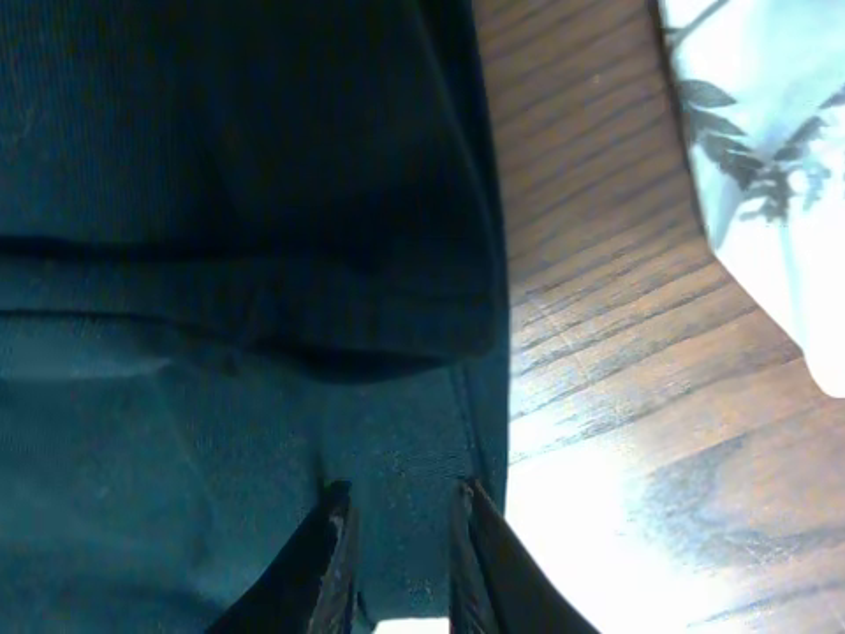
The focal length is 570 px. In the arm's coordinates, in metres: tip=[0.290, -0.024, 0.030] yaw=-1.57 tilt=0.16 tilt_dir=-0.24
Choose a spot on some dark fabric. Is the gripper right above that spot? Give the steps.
Dark fabric: at (180, 328)
Going straight down, the gripper lands at: (397, 418)
Error right in the image ≈ -0.045 m
Error up in the image ≈ 0.024 m
Image right, in the arm's axes = (cos(yaw), sin(yaw)) = (cos(-1.57), sin(-1.57)) = (0.001, -1.000)
Image up, in the arm's axes = (-sin(yaw), cos(yaw)) = (1.000, 0.001)
Move = error right × image right + error up × image up = -0.045 × (0.001, -1.000) + 0.024 × (1.000, 0.001) = (0.024, 0.045) m
New position = tip + move = (0.290, -0.024) + (0.024, 0.045) = (0.314, 0.021) m
Distance to move = √(0.024² + 0.045²) = 0.051 m
Lined up (within 0.02 m)? 0.051 ≥ 0.02, so no
